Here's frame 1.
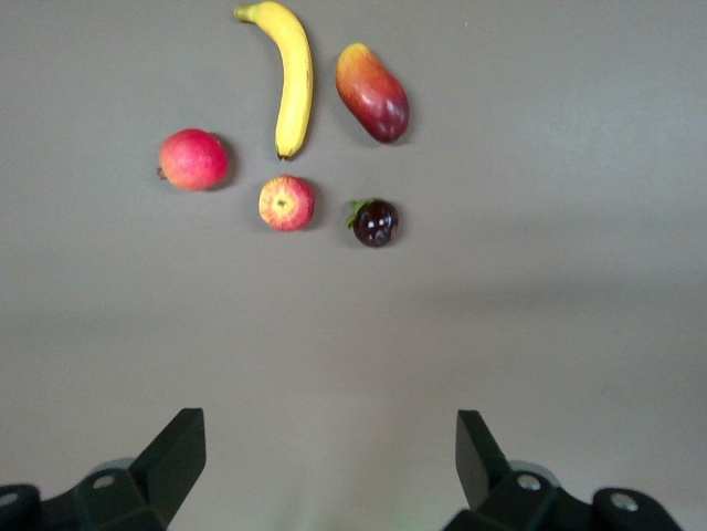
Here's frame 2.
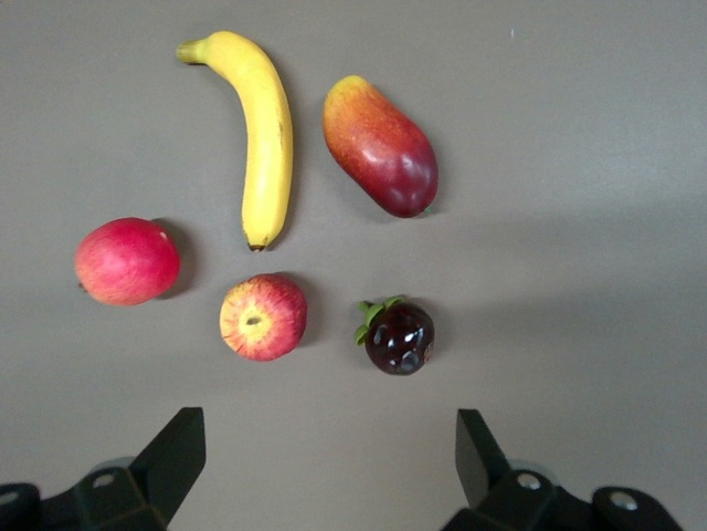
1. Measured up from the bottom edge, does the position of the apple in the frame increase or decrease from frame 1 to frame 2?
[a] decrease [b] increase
[a] decrease
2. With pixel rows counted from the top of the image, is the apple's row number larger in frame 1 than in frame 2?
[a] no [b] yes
[a] no
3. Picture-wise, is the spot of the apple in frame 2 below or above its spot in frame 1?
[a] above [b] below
[b] below
